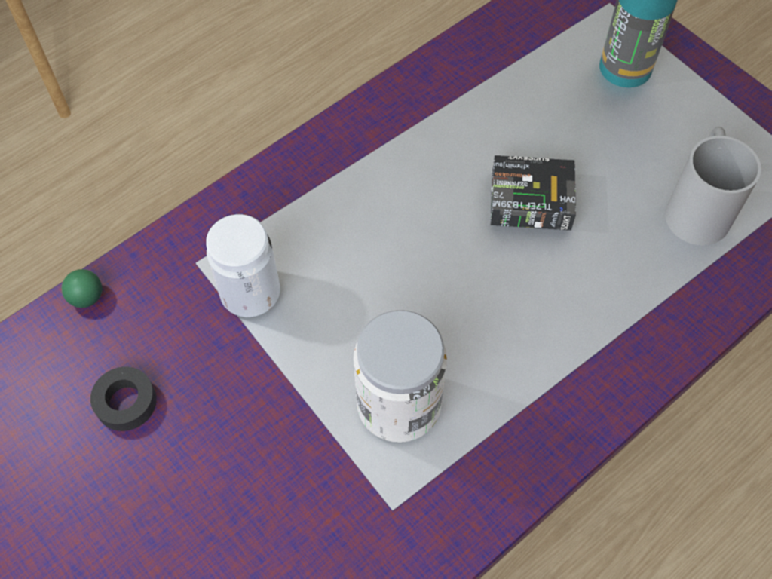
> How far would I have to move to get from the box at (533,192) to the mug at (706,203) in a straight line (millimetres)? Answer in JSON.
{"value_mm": 175}
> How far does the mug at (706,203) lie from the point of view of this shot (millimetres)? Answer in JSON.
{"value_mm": 969}
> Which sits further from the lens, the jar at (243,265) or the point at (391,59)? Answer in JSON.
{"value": "point at (391,59)"}
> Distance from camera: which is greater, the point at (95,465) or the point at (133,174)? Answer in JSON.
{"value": "point at (133,174)"}
